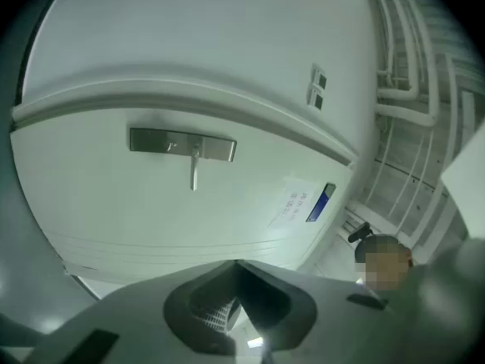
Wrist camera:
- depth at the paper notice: 71.3 cm
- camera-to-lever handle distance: 46.5 cm
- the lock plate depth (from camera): 40.3 cm
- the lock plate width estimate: 7.8 cm
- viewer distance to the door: 48.5 cm
